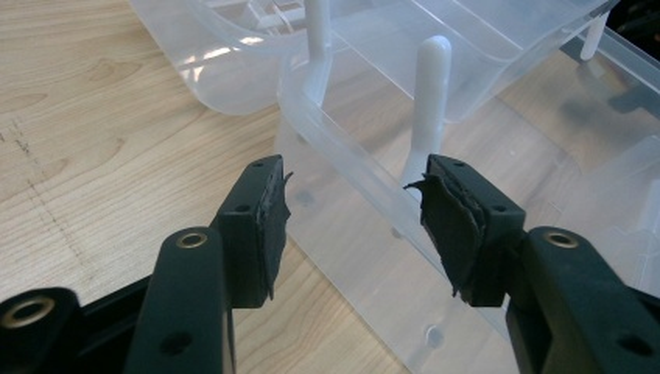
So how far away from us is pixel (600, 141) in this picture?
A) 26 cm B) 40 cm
B
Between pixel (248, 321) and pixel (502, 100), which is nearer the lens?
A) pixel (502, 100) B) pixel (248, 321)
B
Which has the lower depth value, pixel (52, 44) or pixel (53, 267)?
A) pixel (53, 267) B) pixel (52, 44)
A
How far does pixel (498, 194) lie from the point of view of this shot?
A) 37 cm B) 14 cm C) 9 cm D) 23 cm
C
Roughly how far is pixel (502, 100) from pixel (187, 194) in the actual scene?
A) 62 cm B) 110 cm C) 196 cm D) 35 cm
D
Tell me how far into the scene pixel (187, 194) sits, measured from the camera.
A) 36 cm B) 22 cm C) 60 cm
B
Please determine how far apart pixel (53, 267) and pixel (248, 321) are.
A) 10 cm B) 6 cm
A
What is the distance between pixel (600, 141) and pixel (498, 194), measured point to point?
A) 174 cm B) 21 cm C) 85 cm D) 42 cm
D
